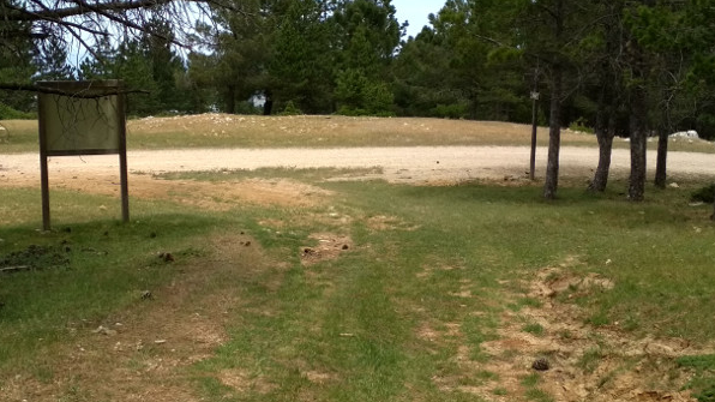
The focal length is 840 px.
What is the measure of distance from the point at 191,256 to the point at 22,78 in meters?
3.02

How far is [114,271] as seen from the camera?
32.1 ft

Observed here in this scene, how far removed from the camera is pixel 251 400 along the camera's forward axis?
617 cm

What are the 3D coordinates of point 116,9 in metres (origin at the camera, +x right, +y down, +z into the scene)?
(-2.29, -1.83, 7.94)

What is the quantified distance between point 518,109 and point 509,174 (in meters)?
35.2

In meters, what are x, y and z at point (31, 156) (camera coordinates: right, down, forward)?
(-10.86, -1.48, 27.54)

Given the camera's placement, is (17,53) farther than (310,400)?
Yes

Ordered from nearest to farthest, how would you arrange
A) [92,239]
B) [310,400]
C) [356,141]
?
[310,400] < [92,239] < [356,141]

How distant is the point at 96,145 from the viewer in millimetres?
12679

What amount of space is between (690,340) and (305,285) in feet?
13.7

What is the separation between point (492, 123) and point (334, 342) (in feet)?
117

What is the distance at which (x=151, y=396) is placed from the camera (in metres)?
6.06

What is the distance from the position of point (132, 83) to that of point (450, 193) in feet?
24.8

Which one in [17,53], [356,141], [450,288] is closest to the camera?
[17,53]

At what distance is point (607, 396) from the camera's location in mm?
6701

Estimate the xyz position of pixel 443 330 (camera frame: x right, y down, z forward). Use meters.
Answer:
(0.84, 1.28, 8.42)

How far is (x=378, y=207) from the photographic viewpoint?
1658 centimetres

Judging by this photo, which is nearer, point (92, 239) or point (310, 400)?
point (310, 400)

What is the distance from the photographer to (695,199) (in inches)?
716

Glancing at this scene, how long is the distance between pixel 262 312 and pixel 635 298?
383cm

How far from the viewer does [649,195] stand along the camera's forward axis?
19324mm

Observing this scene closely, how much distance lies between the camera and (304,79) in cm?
5147

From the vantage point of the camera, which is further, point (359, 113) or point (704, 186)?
point (359, 113)
